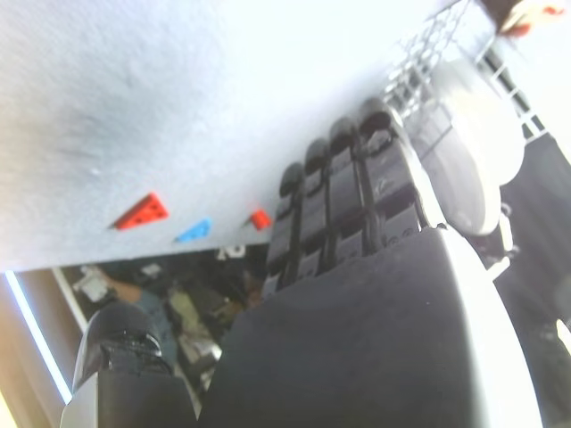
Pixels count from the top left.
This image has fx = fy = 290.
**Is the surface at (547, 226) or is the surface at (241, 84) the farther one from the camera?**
The surface at (547, 226)

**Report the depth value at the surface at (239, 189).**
~388 mm

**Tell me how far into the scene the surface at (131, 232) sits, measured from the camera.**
~315 mm

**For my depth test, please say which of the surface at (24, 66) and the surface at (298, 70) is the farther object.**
The surface at (298, 70)

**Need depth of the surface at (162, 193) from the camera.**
~282 mm

